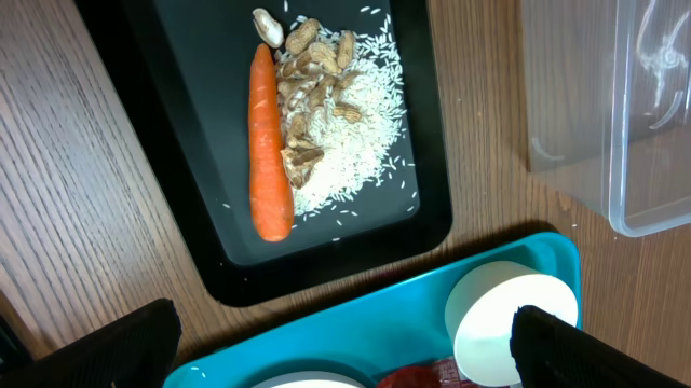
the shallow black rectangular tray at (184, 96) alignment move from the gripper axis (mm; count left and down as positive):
110, -28
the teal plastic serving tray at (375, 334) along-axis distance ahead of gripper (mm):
175
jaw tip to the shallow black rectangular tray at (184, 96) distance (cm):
20.5
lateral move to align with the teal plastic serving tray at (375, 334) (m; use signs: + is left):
-0.028
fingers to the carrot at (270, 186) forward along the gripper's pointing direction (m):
0.149
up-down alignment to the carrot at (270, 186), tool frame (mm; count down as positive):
30
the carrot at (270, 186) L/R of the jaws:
left
